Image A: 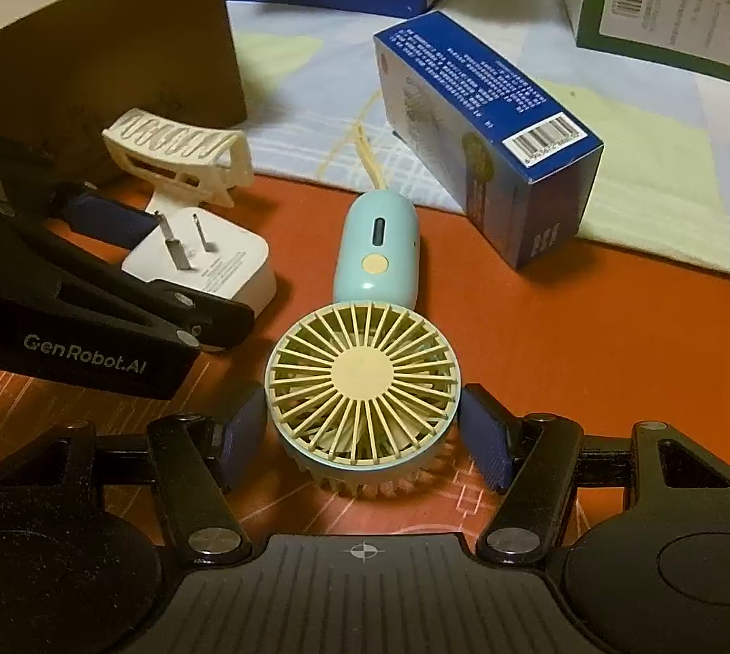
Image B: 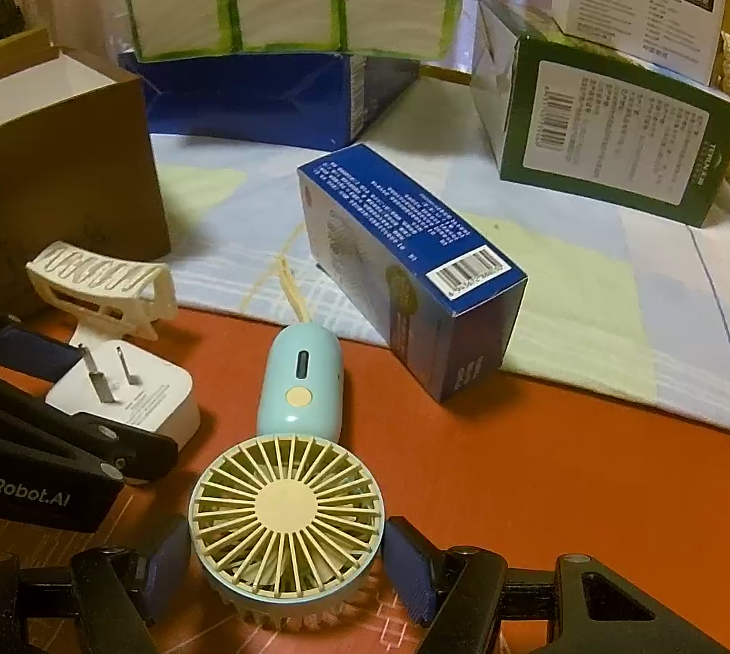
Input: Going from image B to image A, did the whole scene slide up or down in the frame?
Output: Up
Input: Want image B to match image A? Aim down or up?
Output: Down
